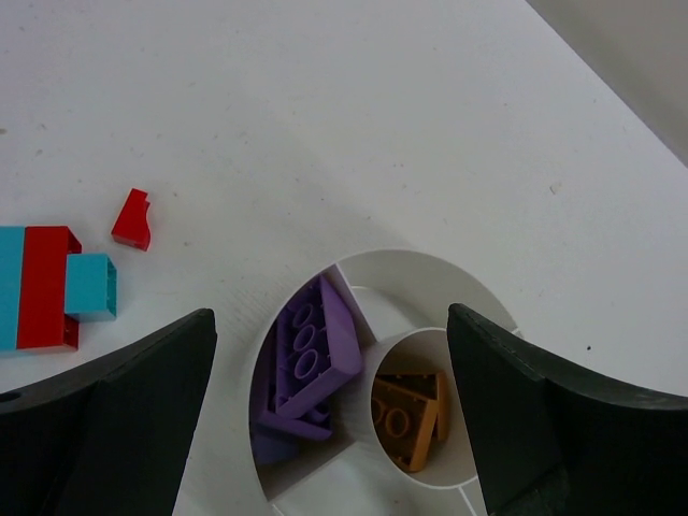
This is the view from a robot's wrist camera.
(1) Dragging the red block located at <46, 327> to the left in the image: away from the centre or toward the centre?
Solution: away from the centre
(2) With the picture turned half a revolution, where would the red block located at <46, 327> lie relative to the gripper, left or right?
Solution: right
